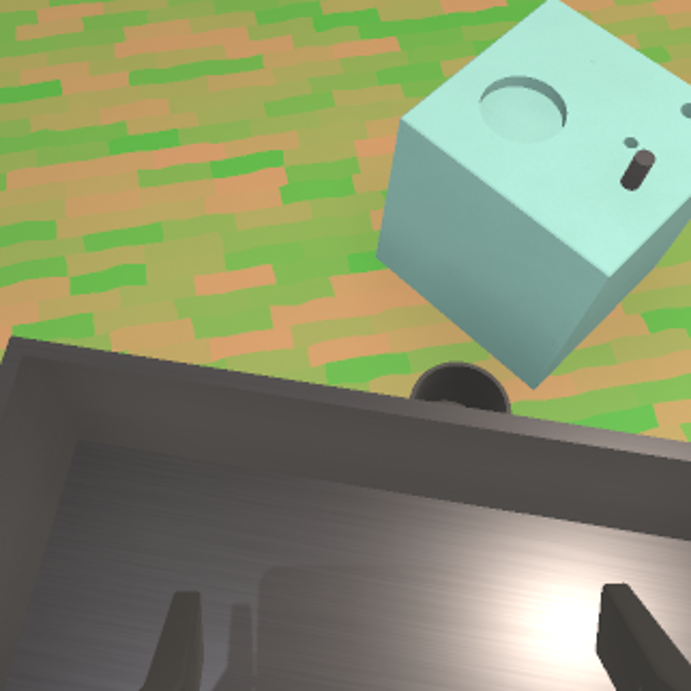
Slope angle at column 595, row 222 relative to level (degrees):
0
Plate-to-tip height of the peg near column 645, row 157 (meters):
0.011
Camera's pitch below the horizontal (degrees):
64
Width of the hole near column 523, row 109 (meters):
0.025
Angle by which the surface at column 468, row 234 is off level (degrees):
90
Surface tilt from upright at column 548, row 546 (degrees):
90
